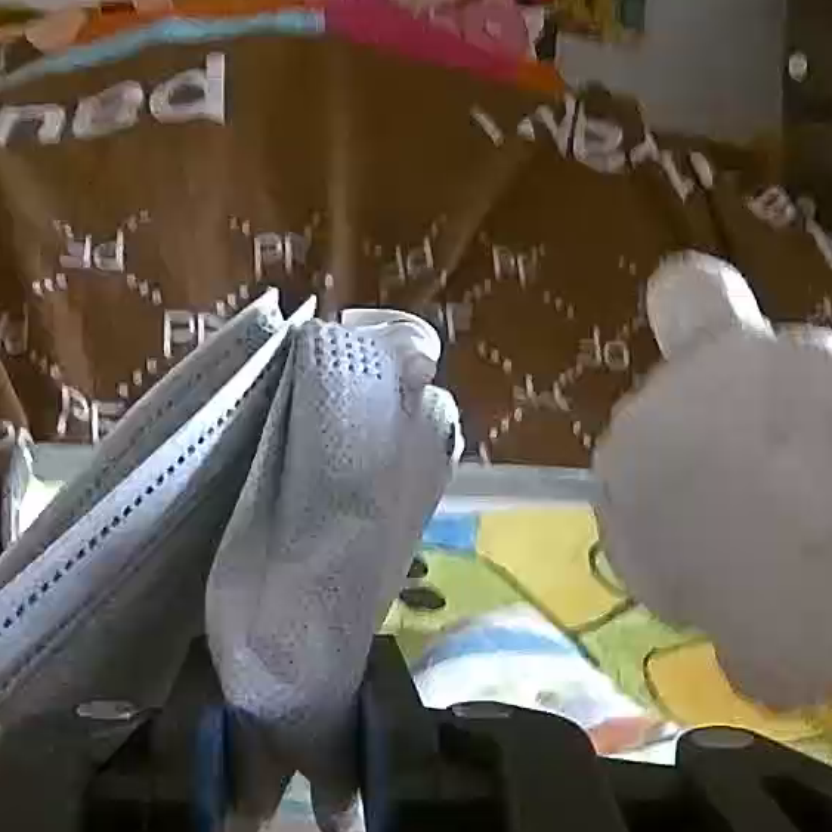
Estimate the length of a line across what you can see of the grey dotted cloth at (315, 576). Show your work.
Physical span ≈ 2.4 cm
Endpoints: (217, 548), (392, 598)
Span in pixels = √((392 − 217)² + (598 − 548)²) = 182 px
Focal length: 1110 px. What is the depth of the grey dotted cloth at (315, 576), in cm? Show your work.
Depth = focal length × physical span ÷ span in pixels = 1110 × 2.4 ÷ 182 = 14.6 cm
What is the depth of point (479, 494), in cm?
49.3
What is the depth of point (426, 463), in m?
0.16
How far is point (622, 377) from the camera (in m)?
0.62
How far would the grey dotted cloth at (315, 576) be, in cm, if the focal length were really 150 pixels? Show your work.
Depth = focal length × physical span ÷ span in pixels = 150 × 2.4 ÷ 182 = 2.0 cm
